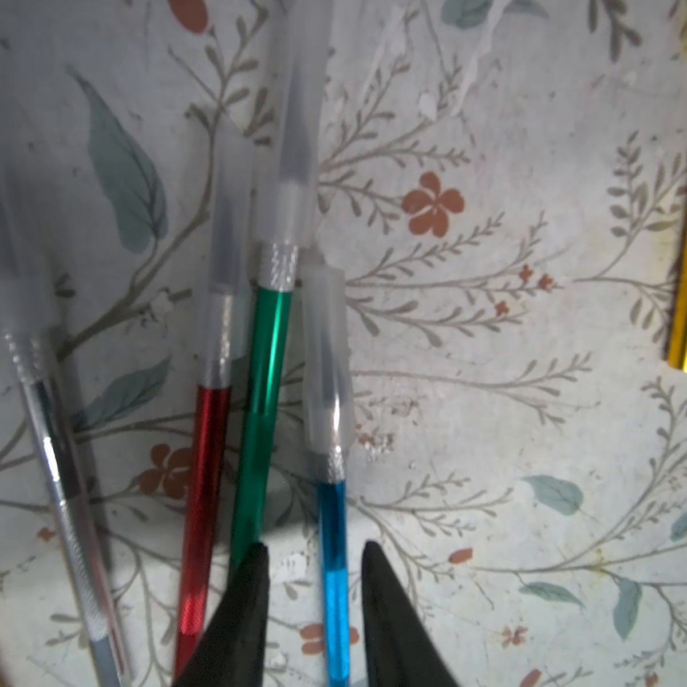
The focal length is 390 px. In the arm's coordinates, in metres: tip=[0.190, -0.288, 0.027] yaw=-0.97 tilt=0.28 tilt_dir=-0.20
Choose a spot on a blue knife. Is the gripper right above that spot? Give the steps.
Blue knife: at (334, 536)
Going straight down, the gripper lands at: (302, 531)
Gap right in the image ≈ 0.007 m
Gap up in the image ≈ 0.003 m
Image right, in the arm's axes = (cos(yaw), sin(yaw)) = (cos(-0.97), sin(-0.97)) = (0.565, -0.825)
Image up, in the arm's axes = (-sin(yaw), cos(yaw)) = (0.825, 0.565)
Move = gap right · image right + gap up · image up = 0.007 · (0.565, -0.825) + 0.003 · (0.825, 0.565) = (0.006, -0.004) m
Goal = tip + move = (0.190, -0.288) + (0.006, -0.004) = (0.196, -0.292) m
Length of the move = √(0.006² + (-0.004)²) = 0.007 m
Lined up (within 0.02 m)? 0.007 < 0.02, so yes
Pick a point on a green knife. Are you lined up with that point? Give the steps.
Green knife: at (264, 404)
Going straight down, the gripper lands at: (302, 531)
Gap right in the image ≈ -0.009 m
Gap up in the image ≈ 0.039 m
Image right, in the arm's axes = (cos(yaw), sin(yaw)) = (cos(-0.97), sin(-0.97)) = (0.565, -0.825)
Image up, in the arm's axes = (-sin(yaw), cos(yaw)) = (0.825, 0.565)
Move = gap right · image right + gap up · image up = -0.009 · (0.565, -0.825) + 0.039 · (0.825, 0.565) = (0.027, 0.029) m
Goal = tip + move = (0.190, -0.288) + (0.027, 0.029) = (0.217, -0.259) m
Length of the move = √(0.027² + 0.029²) = 0.040 m
Lined up (within 0.02 m)? 0.040 ≥ 0.02, so no
